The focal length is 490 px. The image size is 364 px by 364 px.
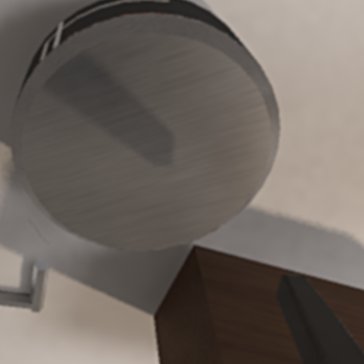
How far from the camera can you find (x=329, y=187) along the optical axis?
0.214 metres

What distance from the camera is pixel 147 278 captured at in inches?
9.05

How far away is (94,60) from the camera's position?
133mm

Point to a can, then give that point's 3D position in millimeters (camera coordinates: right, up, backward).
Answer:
(143, 123), at (-12, 17, -146)

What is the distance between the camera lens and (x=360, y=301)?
241mm
